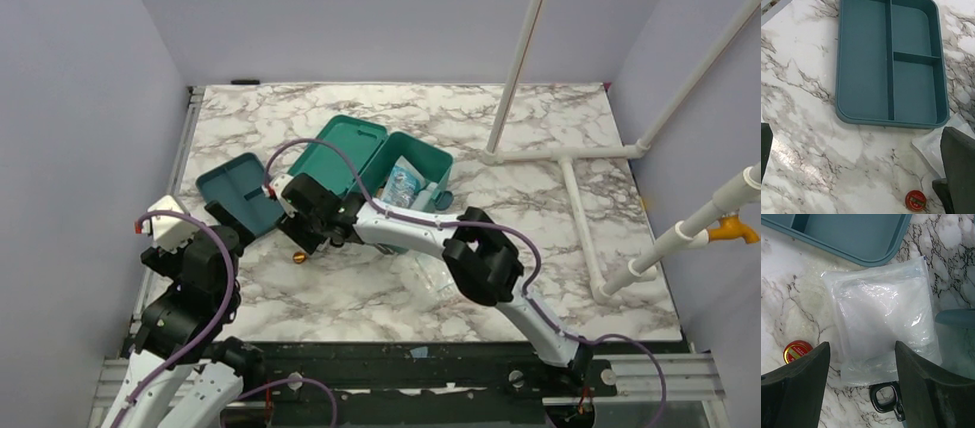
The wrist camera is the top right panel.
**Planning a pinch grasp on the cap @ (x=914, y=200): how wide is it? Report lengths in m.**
0.028 m

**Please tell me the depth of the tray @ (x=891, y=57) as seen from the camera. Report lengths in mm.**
418 mm

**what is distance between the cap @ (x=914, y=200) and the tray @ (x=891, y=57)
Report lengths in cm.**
19.5 cm

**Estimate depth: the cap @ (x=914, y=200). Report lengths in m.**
0.364 m

